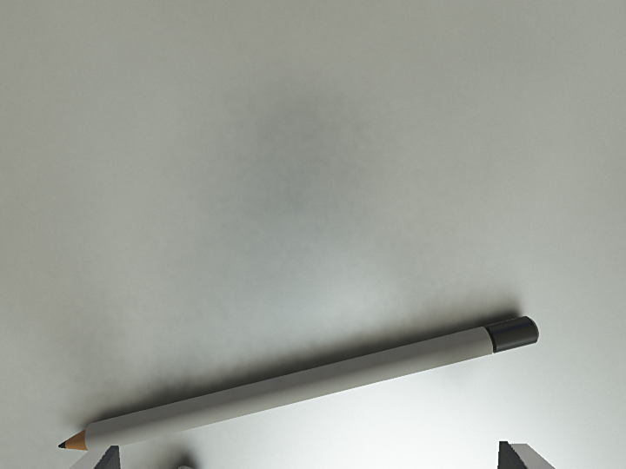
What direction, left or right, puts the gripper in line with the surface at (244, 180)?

Left.

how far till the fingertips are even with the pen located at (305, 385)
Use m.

About 0.011m.

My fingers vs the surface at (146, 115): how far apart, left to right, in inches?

Left: 1.7in.

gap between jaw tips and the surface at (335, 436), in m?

About 0.021m.

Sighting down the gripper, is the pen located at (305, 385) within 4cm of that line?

Yes.

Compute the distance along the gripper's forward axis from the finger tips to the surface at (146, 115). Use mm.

About 17mm.

